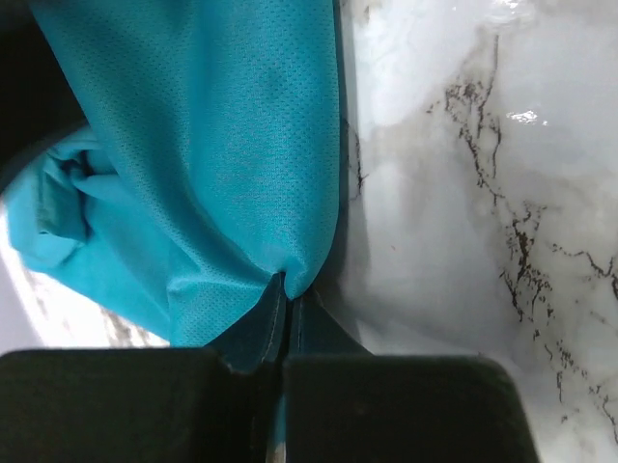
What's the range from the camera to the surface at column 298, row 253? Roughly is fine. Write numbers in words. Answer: Twelve centimetres
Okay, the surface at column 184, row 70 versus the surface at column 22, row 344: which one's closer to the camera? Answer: The surface at column 184, row 70
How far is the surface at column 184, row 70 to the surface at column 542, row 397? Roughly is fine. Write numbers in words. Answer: Fifteen centimetres
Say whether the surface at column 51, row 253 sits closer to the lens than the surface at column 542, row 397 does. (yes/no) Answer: No
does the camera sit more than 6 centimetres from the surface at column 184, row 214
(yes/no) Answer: Yes
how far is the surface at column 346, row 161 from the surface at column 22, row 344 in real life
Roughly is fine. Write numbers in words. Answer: Sixty-five centimetres
